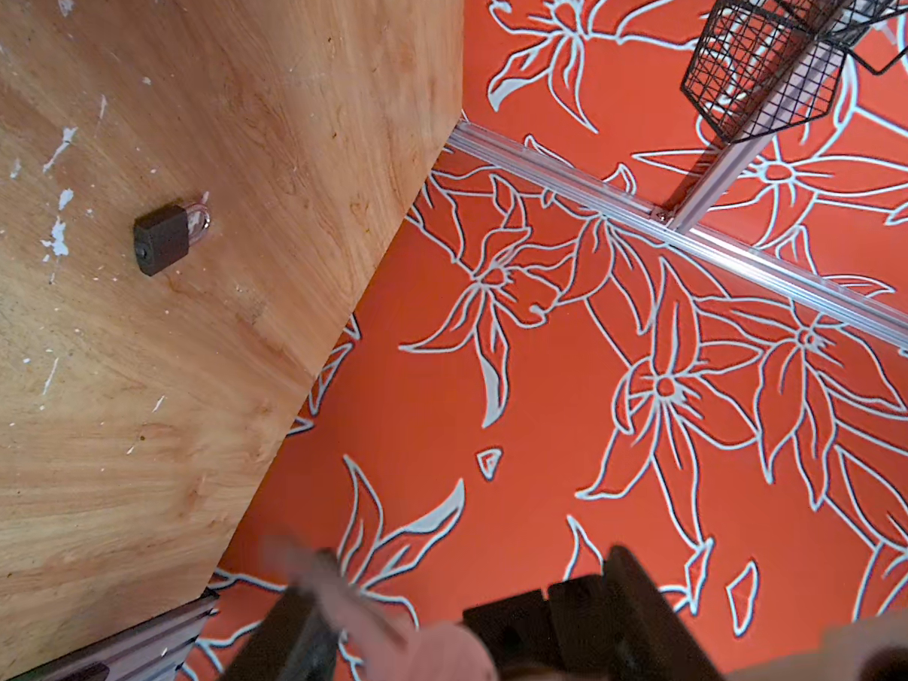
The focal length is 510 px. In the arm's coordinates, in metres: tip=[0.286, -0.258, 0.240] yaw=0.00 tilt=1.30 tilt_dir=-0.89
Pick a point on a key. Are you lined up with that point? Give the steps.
Key: pixel (421, 670)
Going straight down, the gripper lands: left of the picture
Gap right in the picture: about -0.009 m (measured parallel to the ground, though from here the point appears right of the landing spot)
Gap up in the picture: about 0.021 m
Picture right, in the arm's axes = (cos(yaw), sin(yaw)) = (cos(0.00), sin(0.00)) = (1.000, 0.000)
Picture up, in the arm's axes = (-sin(yaw), cos(yaw)) = (0.000, 1.000)
Move = gap right * picture right + gap up * picture up = -0.009 * (1.000, 0.000) + 0.021 * (0.000, 1.000) = (-0.009, 0.021) m
Goal = tip + move = (0.286, -0.258) + (-0.009, 0.021) = (0.277, -0.237) m
Distance to move = sqrt((-0.009)^2 + 0.021^2) = 0.023 m
Lined up (within 0.02 m)? 0.023 >= 0.02, so no
